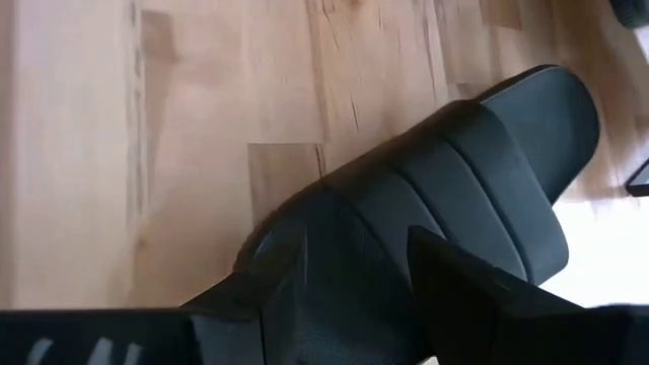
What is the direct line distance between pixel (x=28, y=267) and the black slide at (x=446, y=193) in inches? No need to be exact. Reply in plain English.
6 in or so.
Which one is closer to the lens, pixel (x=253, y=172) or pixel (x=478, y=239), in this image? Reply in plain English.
Looks like pixel (x=478, y=239).
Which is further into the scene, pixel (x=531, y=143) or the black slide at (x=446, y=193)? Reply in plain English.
I think pixel (x=531, y=143).
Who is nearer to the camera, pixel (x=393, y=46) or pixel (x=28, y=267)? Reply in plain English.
The closer one is pixel (x=28, y=267).
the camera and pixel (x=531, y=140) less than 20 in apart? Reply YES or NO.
YES
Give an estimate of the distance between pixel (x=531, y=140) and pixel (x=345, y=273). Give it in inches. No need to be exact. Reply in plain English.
Looks like 6 in.
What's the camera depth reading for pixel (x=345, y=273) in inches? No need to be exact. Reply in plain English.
Roughly 5 in.
